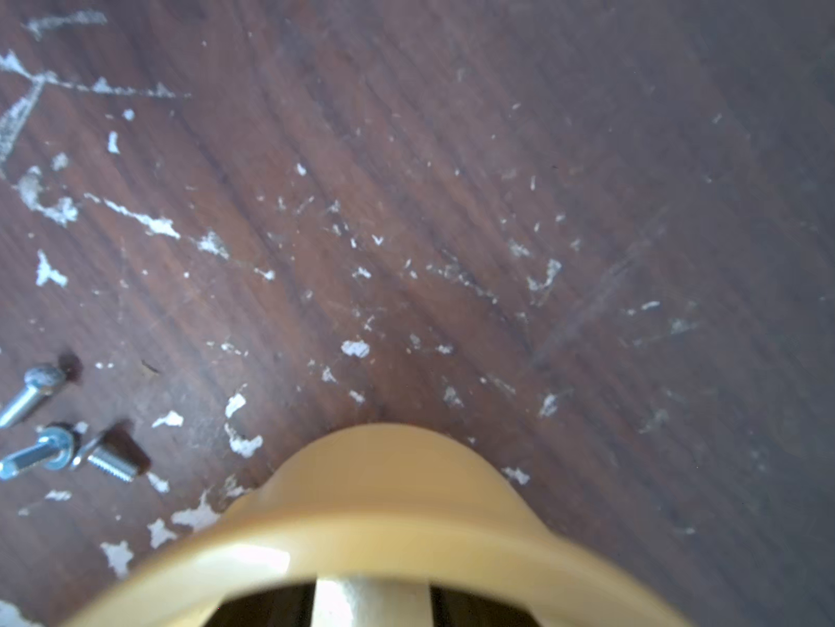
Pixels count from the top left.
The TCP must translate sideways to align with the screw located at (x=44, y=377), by 4 inches left.
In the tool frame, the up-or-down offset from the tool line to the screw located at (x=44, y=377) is 1 inch up.
